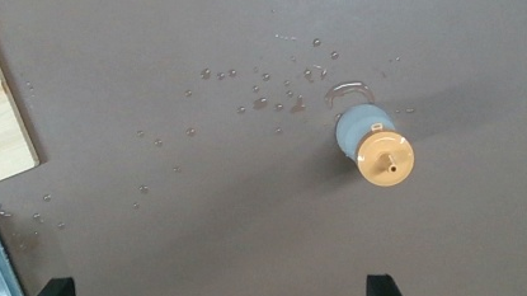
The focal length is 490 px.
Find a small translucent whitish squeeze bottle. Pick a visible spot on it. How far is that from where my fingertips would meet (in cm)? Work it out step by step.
Where the fingertips would meet: pixel (223, 282), depth ≈ 16.4 cm
Small translucent whitish squeeze bottle: pixel (370, 140), depth ≈ 46.4 cm
Forward = object depth - fingertip depth = 46.4 - 16.4 = 30.0 cm
Right of the fingertips ≈ 11.9 cm
Down from the fingertips ≈ -2.5 cm
Total distance = √(forward² + right² + down²) = √(30.0² + 11.9² + (-2.5)²) = 32.4 cm
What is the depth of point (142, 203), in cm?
66.0
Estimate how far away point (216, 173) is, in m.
0.647
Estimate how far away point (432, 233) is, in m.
0.630
